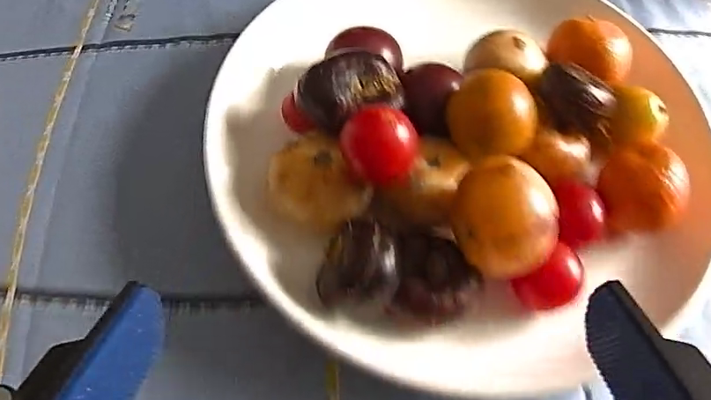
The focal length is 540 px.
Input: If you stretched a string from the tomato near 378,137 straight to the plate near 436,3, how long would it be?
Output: Around 14.7 cm.
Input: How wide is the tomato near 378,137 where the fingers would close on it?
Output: About 3.1 cm across.
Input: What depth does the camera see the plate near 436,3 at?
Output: Maybe 31.9 cm.
